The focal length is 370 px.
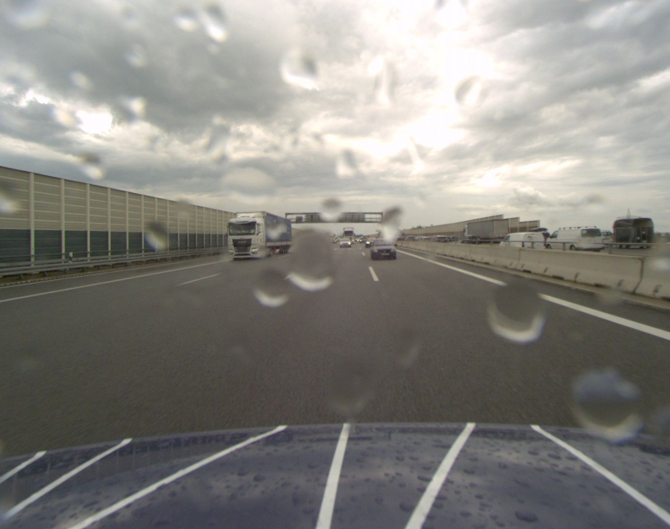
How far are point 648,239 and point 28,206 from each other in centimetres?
4313

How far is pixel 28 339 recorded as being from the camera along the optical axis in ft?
23.1

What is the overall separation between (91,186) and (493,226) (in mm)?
55815

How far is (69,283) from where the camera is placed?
16963 millimetres

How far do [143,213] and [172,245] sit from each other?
529 centimetres

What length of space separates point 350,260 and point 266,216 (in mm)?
9941

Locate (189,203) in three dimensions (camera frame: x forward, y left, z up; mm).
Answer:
(37362, 14681, 6264)

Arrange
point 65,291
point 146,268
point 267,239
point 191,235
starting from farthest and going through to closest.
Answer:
point 191,235 > point 267,239 > point 146,268 > point 65,291

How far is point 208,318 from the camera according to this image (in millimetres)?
8274

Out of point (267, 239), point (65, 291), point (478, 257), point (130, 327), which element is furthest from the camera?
point (267, 239)

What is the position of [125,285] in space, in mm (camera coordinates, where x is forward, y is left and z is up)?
(15387, 8552, -800)

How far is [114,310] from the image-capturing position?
9.69m

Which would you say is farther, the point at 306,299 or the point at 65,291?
the point at 65,291

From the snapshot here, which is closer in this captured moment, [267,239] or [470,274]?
[470,274]

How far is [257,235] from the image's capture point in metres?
29.7

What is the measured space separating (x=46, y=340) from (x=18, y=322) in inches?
105

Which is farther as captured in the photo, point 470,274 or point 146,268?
point 146,268

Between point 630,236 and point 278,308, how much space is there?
3484 centimetres

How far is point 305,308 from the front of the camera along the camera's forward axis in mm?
8836

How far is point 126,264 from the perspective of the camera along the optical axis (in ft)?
84.7

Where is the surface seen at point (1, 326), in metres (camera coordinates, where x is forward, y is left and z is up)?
(8.32, 7.22, -1.31)

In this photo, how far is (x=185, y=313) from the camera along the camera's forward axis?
29.1 ft

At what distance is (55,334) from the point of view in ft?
24.3
